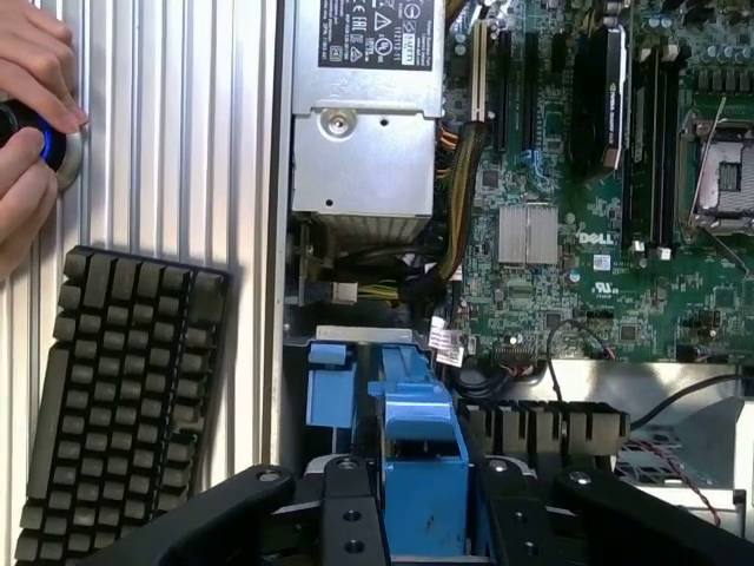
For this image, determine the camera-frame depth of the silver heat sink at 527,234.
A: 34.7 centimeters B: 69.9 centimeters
A
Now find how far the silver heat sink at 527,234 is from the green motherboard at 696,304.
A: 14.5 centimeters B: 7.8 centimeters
A
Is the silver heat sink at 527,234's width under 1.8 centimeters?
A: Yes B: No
B
